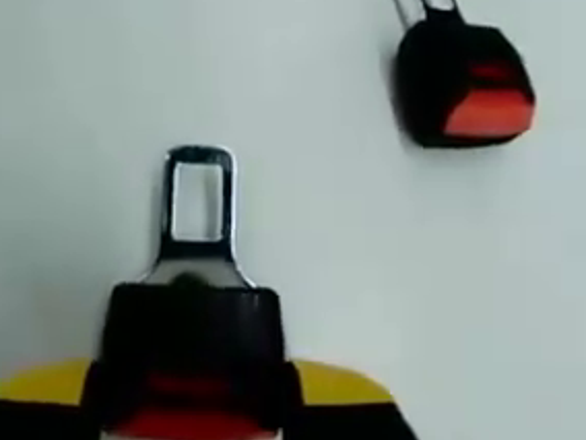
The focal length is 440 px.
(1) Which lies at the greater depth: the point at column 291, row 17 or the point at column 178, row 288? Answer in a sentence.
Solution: The point at column 291, row 17 is farther.
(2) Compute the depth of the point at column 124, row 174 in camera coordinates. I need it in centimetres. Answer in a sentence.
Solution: I'd estimate 13.6 cm.
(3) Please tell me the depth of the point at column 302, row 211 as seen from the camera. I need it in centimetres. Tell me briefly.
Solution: About 14.9 cm.
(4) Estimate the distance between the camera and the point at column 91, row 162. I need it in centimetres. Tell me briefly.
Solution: Estimated at 13.4 cm.
